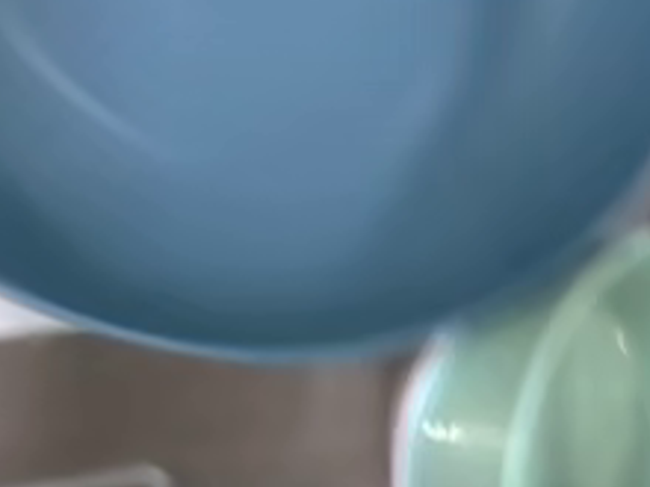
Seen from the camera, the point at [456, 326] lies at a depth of 8.3 inches.
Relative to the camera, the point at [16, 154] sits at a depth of 9.4 inches.
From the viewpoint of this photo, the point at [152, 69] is 10.1 inches away.
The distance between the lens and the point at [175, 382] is 10.6 inches.
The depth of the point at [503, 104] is 10.3 inches.
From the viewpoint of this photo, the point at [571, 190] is 9.2 inches away.
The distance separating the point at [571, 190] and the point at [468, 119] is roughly 1.6 inches.
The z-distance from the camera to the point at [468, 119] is 10.4 inches.
